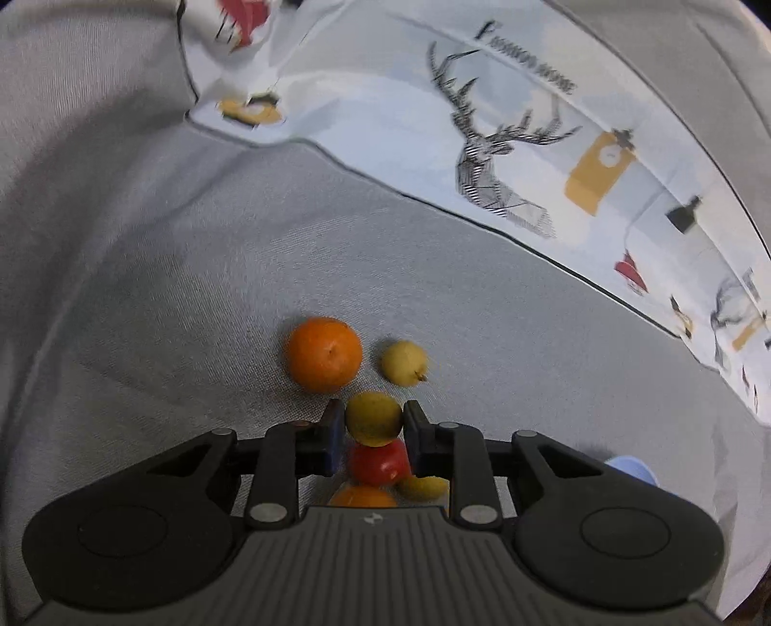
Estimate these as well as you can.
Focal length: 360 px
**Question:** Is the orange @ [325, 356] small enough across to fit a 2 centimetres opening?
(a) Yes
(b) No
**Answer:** b

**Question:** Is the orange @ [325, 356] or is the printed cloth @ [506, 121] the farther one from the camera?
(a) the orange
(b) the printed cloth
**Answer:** b

